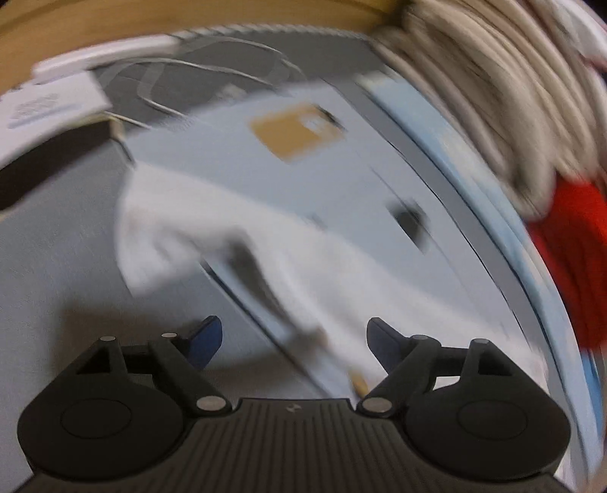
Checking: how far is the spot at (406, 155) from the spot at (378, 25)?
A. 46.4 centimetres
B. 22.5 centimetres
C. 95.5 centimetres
A.
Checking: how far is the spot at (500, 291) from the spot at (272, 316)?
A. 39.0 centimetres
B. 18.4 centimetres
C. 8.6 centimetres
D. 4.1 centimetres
A.
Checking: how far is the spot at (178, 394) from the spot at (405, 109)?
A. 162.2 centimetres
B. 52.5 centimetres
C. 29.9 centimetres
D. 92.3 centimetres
B.
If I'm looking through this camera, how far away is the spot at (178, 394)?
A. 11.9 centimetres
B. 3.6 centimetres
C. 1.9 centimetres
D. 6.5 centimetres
D.
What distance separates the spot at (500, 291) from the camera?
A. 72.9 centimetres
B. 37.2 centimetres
B.
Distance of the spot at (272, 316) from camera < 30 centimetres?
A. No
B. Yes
B.
